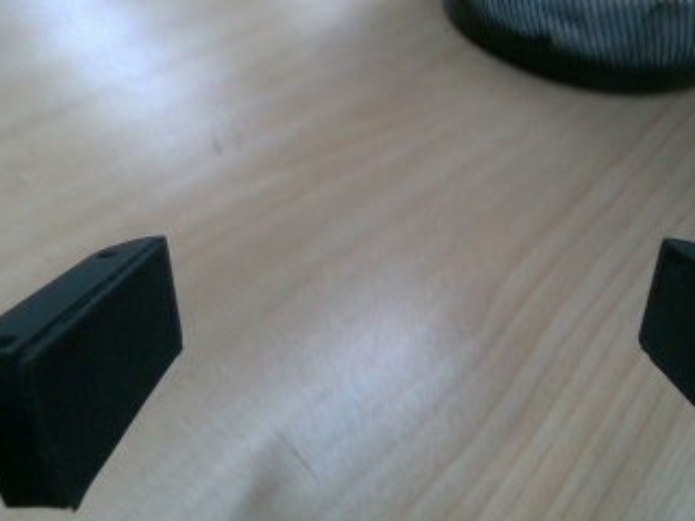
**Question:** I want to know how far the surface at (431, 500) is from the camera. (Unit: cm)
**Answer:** The camera is 13.7 cm from the surface at (431, 500).

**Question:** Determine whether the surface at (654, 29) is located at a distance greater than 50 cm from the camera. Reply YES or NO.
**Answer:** NO

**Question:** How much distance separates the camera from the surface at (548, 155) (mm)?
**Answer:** Estimated at 216 mm.

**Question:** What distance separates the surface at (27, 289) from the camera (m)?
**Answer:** The depth is 0.180 m.

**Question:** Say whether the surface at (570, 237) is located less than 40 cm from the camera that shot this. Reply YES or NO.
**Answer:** YES

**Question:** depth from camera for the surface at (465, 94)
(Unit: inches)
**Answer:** 9.5 in or so.

